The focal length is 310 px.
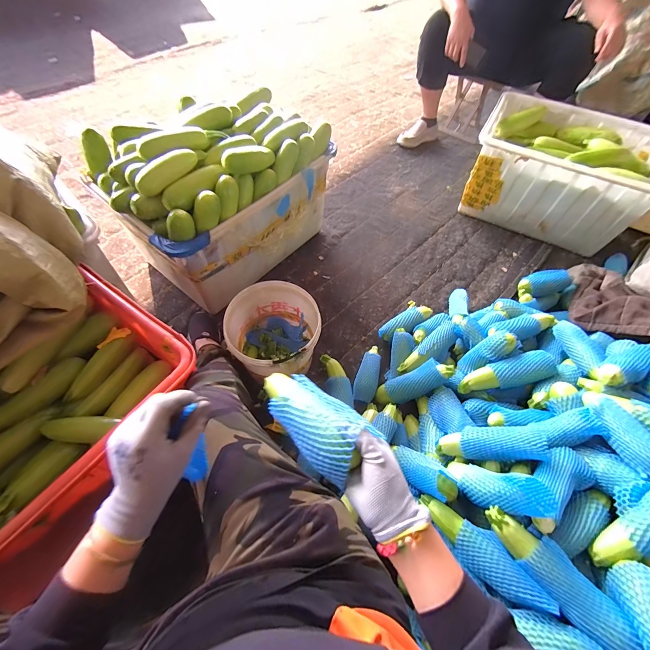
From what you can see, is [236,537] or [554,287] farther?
[554,287]

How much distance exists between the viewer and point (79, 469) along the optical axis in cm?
52.5

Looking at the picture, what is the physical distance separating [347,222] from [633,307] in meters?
1.019

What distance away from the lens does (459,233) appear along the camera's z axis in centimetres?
140.7

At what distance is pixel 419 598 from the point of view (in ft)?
1.103

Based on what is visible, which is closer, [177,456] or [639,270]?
[177,456]

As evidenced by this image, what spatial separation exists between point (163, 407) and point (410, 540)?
0.306 metres

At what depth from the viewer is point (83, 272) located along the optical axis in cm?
68.4

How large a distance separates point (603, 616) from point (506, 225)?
4.422ft

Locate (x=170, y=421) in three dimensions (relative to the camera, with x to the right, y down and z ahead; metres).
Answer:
(-0.172, 0.108, 0.346)

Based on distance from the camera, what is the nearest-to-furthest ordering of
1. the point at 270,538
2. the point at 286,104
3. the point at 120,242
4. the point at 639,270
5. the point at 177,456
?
1. the point at 177,456
2. the point at 270,538
3. the point at 639,270
4. the point at 120,242
5. the point at 286,104

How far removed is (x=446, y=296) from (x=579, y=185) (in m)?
0.630

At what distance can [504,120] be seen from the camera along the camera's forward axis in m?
1.328

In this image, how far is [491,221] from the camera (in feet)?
4.666

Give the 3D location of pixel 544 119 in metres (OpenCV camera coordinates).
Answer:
(0.967, -0.909, 1.369)

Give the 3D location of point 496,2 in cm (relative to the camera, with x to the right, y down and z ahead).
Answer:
(85.5, -160.5, 154.5)

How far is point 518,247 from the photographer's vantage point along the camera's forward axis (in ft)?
4.481

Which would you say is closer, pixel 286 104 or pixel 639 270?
pixel 639 270

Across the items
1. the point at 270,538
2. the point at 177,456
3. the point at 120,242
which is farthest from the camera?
the point at 120,242

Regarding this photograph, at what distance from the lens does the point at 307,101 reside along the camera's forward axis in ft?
6.463

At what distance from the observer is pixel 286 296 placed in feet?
3.152

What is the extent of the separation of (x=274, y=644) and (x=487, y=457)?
23.91 inches

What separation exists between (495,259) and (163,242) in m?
1.265
